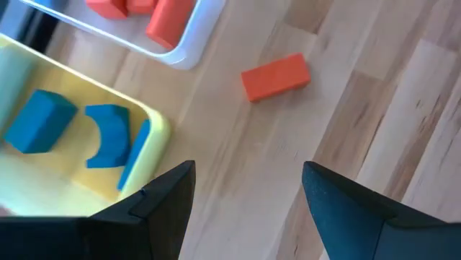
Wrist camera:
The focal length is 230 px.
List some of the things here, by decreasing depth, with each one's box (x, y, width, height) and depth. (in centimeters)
1. yellow plastic bin: [0, 35, 170, 181], 25.4 cm
2. white plastic bin: [20, 0, 205, 69], 25.1 cm
3. blue arch block: [85, 105, 45, 63], 23.1 cm
4. blue arch block: [5, 90, 72, 64], 22.8 cm
5. blue arch block: [117, 119, 34, 72], 22.7 cm
6. red rectangular block: [241, 53, 69, 49], 21.8 cm
7. red rectangular block: [146, 0, 49, 50], 20.0 cm

